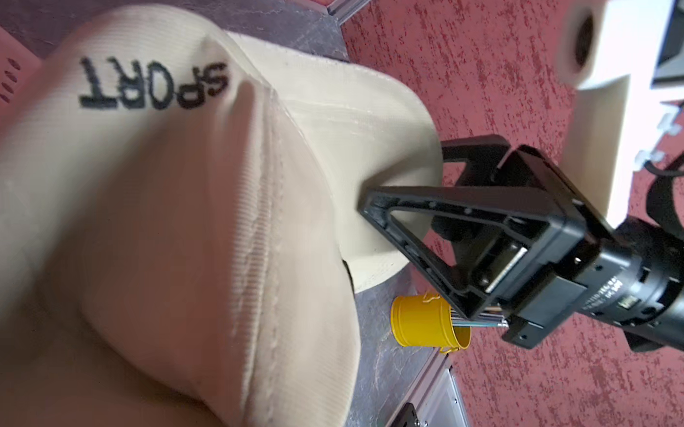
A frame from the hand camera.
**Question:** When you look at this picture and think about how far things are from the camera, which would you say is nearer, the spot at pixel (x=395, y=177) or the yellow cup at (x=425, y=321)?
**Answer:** The spot at pixel (x=395, y=177).

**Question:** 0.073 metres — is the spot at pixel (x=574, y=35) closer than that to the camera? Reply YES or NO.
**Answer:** NO.

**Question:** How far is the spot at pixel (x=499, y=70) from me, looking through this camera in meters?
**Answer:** 0.632 metres.

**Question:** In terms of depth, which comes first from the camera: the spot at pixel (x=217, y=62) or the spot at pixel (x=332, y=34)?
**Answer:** The spot at pixel (x=217, y=62).

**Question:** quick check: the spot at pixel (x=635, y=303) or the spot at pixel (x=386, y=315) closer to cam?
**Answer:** The spot at pixel (x=635, y=303).

